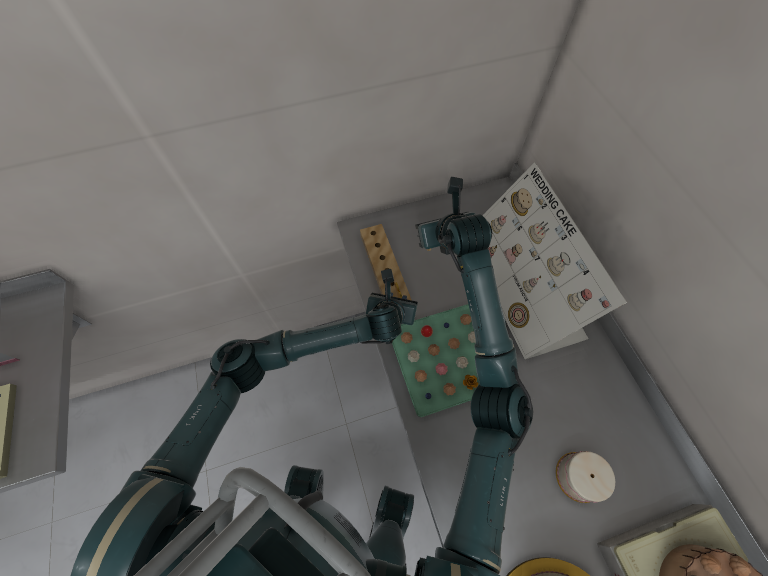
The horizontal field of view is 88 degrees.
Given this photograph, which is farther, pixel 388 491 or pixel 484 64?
pixel 388 491

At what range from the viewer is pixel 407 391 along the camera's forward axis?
1.022m

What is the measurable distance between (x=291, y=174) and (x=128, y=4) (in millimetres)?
470

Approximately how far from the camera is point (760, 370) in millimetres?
715

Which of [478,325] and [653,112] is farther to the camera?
[653,112]

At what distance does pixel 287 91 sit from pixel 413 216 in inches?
22.08

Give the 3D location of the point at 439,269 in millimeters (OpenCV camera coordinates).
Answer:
(166, -55, 1186)

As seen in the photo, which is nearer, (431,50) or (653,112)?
(653,112)

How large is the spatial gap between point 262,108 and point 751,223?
94.2 cm

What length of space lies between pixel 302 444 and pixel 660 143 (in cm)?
158.0

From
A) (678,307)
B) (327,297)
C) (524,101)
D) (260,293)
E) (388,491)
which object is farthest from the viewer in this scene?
(327,297)

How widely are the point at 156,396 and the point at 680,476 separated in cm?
191.4

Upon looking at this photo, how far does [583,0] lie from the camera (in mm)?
862

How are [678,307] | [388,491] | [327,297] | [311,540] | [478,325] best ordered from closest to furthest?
[311,540] → [478,325] → [678,307] → [388,491] → [327,297]

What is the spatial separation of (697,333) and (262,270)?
1221mm

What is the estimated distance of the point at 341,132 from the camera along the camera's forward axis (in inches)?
38.54

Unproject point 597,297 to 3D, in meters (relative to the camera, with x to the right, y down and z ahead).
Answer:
(0.481, 0.021, 0.891)

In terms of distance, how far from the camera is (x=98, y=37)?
0.658 metres

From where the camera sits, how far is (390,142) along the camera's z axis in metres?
1.057

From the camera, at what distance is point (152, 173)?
0.912 m

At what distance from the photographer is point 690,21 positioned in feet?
2.178

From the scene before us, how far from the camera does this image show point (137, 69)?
717 mm

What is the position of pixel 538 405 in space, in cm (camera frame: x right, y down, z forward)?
(39.1, 29.8, 100.3)
